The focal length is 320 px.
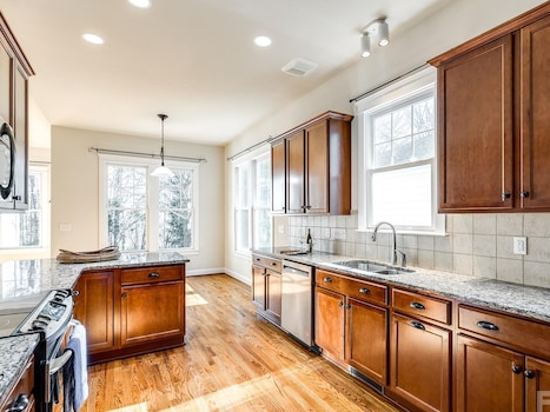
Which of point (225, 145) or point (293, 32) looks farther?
point (225, 145)

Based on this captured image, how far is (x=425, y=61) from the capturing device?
2586mm

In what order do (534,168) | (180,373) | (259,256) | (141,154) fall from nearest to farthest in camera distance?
(534,168) → (180,373) → (259,256) → (141,154)

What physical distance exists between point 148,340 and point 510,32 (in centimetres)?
359

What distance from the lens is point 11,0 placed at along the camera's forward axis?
7.89 feet

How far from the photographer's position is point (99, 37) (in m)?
2.87

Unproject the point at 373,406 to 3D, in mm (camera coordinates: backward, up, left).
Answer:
(-2191, -1394, -690)

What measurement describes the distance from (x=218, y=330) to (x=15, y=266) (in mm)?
2024

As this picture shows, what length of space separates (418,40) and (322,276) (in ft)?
7.13

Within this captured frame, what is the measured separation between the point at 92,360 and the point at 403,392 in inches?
102

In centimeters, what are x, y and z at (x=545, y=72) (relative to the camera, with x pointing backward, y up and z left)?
(-160, 68, -138)

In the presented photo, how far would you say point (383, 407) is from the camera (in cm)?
217

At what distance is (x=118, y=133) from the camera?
6103mm

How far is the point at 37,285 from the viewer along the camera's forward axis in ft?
6.90

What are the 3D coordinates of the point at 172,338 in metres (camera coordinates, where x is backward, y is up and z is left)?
(-3.19, -1.32, 1.01)

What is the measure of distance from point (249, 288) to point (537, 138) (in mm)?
4741

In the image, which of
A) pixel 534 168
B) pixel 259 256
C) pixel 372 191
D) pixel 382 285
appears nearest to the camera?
pixel 534 168

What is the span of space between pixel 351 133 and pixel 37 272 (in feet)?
10.2

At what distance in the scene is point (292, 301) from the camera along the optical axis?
10.7 feet

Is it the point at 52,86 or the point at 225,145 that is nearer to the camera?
the point at 52,86

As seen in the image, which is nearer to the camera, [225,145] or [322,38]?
[322,38]

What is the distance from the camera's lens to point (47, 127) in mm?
5716

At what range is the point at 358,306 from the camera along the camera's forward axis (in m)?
2.43
